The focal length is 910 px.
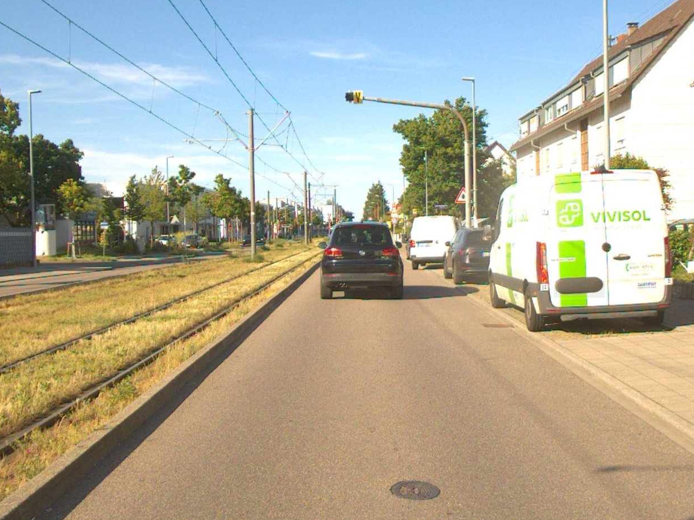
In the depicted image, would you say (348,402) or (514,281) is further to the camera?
(514,281)

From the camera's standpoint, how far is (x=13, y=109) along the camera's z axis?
2488 inches

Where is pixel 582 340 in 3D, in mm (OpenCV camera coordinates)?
(3171, 1028, 12141)

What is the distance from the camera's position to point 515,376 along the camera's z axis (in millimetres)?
9619

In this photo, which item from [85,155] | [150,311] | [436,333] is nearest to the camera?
[436,333]

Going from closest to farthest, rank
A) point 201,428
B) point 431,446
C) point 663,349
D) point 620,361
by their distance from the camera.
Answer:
point 431,446 < point 201,428 < point 620,361 < point 663,349

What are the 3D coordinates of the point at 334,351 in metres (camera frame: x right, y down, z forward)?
(-0.16, 1.10, 11.55)

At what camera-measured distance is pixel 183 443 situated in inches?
261

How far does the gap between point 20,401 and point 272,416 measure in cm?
258

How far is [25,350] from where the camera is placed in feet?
39.2

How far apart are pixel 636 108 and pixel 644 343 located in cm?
2951

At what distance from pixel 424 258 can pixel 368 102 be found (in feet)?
22.6

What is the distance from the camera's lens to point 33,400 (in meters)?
8.44

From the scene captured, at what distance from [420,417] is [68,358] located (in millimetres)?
5386

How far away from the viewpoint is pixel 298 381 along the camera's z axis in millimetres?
9376

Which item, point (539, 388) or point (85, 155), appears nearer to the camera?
point (539, 388)

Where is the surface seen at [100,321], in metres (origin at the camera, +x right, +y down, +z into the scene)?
(-4.30, 1.02, 16.08)

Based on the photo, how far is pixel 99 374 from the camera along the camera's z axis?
32.7 ft

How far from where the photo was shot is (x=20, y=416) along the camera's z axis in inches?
305

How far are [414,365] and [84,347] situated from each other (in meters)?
4.80

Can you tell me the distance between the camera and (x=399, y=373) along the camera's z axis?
9841 mm

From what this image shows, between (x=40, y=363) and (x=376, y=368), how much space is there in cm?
400

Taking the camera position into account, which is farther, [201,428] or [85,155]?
[85,155]
